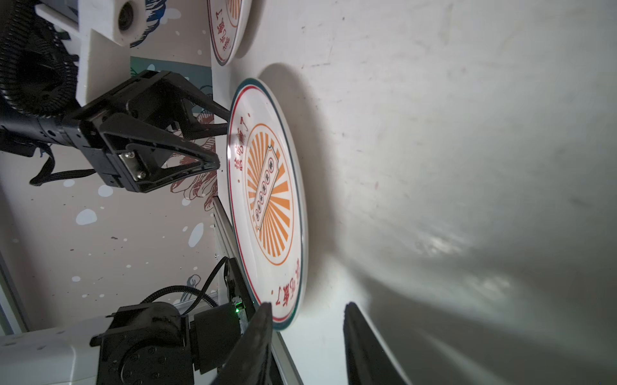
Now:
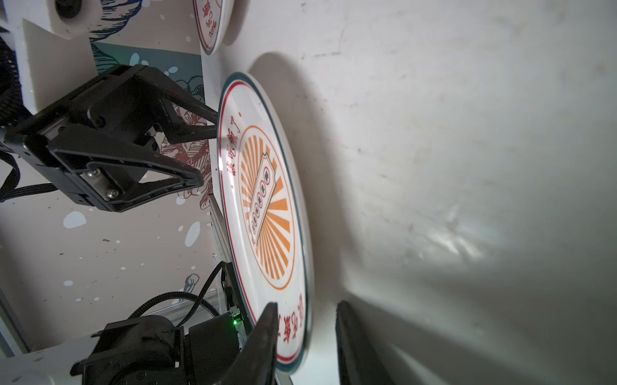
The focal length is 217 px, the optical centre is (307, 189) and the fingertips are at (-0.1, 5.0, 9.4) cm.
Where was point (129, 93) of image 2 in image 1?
[157, 93]
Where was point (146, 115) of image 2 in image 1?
[167, 114]
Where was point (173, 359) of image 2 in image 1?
[180, 339]
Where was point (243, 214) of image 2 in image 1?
[248, 205]
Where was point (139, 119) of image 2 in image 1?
[162, 117]
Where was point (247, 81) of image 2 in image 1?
[258, 85]
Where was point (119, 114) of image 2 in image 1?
[148, 110]
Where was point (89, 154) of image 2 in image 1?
[129, 136]
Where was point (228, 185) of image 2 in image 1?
[235, 180]
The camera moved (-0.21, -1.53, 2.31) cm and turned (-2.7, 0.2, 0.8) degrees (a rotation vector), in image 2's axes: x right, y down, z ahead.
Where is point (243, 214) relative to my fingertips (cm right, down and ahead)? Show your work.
Match in image 1: (248, 205)
Lens distortion: small
Without the rotation = (248, 205) rotated by (2.7, -0.2, -0.8) degrees = (247, 196)
Parallax in y = 196 - 214 = -18 px
Pixels from centre = 196 - 189 = 7 px
Depth = (focal length * move down - pixels from centre * move ahead) / parallax = (217 * (-1.53) - 7 * 2.31) / (-18) = (-332.01 - 16.17) / (-18) = -348.18 / (-18) = 19.3 cm
Right of the camera = (x - centre x) * depth / focal length = (243 - 307) * 19.3 / 217 = -5.7 cm
Down from the camera = (y - centre y) * depth / focal length = (214 - 189) * 19.3 / 217 = 2.2 cm
Offset = (right, down, depth) - fingertips = (-5.7, 2.2, 19.3) - (-0.1, 5.0, 9.4) = (-5.6, -2.8, 9.9) cm
Between the fingers? no
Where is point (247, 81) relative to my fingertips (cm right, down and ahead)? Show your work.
Match in image 1: (258, 85)
Lens distortion: small
Without the rotation = (258, 85) rotated by (2.7, -0.2, -0.8) degrees = (254, 73)
Parallax in y = 73 - 81 = -8 px, too small to triangulate
Depth ≈ 11.1 cm
Right of the camera ≈ -3.0 cm
Down from the camera ≈ -5.2 cm
Offset = (right, down, depth) - fingertips = (-3.0, -5.2, 11.1) - (-0.1, 5.0, 9.4) = (-2.9, -10.2, 1.7) cm
Between the fingers? no
